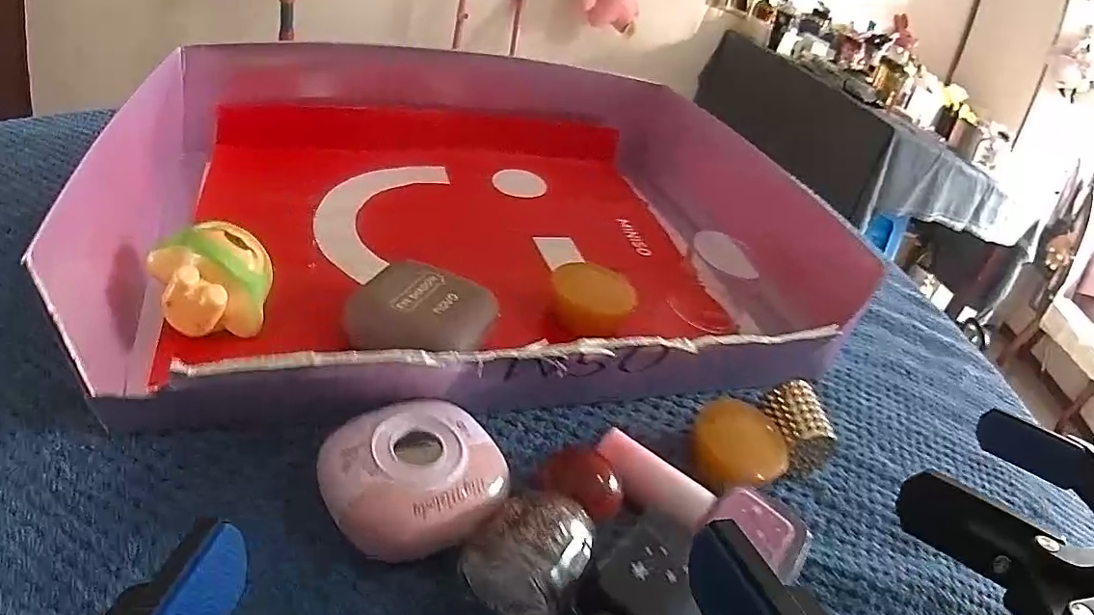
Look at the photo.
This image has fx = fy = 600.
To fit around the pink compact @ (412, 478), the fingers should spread 5 centimeters.
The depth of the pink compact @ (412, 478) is 15 centimeters.
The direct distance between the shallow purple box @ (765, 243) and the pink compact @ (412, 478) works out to 24 centimeters.
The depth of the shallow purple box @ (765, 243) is 29 centimeters.
